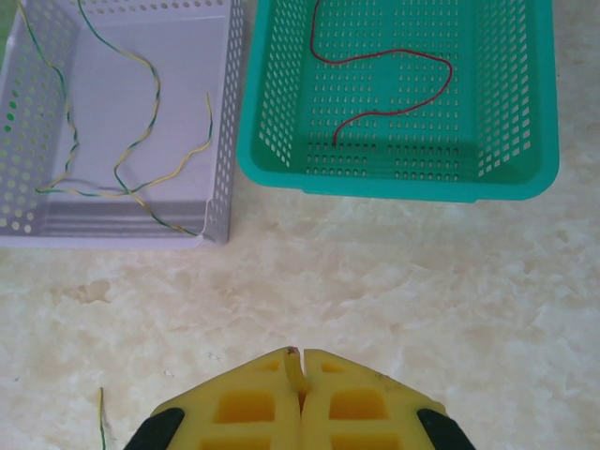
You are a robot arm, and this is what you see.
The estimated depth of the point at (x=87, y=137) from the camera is forty-six centimetres.
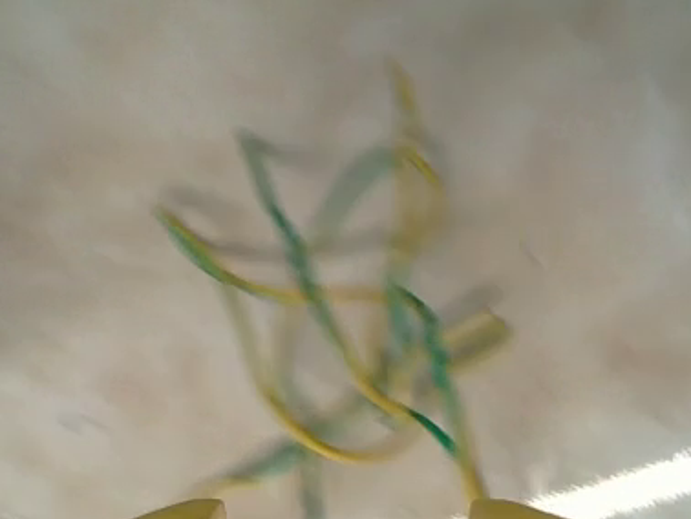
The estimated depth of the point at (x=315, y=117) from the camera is nineteen centimetres.
